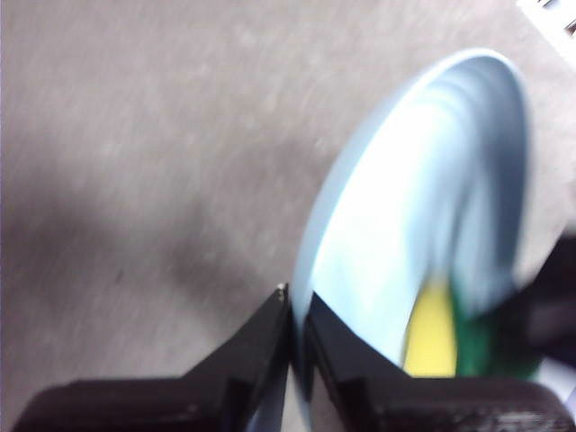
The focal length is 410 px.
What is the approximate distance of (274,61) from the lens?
1.457ft

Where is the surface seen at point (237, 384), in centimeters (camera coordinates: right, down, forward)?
(-0.9, 2.6, 6.4)

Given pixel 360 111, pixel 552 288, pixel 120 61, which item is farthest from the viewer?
pixel 360 111

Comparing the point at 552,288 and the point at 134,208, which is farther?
the point at 134,208

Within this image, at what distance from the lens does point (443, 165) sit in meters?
0.189

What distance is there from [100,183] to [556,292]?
300 mm

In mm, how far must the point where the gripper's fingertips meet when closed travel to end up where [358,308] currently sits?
42

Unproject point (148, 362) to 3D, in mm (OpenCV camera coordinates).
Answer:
(-94, 94, 265)

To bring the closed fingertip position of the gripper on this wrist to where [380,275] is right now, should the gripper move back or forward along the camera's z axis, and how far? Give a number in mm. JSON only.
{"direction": "forward", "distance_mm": 40}

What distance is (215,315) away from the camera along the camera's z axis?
0.294 metres

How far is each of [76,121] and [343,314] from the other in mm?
272

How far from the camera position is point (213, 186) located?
344 millimetres

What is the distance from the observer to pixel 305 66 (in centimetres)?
46.2

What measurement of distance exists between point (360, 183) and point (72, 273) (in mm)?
211

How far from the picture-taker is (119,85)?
1.150 feet

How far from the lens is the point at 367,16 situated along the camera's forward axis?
55.9cm

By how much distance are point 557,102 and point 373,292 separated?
26.98 inches

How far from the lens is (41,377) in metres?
0.240

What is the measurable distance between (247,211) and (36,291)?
15.9 cm

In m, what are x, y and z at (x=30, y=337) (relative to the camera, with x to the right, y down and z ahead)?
(-0.159, 0.073, 0.246)

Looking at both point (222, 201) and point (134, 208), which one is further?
point (222, 201)

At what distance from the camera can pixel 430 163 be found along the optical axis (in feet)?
0.600

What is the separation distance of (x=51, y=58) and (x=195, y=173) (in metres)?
0.149

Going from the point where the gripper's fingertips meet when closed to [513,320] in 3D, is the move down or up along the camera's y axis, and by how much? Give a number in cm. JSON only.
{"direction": "down", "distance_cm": 2.7}

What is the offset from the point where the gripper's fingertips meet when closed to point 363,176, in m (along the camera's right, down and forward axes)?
(0.026, -0.042, 0.024)

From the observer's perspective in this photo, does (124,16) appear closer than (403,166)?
No

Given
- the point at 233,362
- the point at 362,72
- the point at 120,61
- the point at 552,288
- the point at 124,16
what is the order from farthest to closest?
the point at 362,72 > the point at 124,16 > the point at 120,61 > the point at 552,288 > the point at 233,362
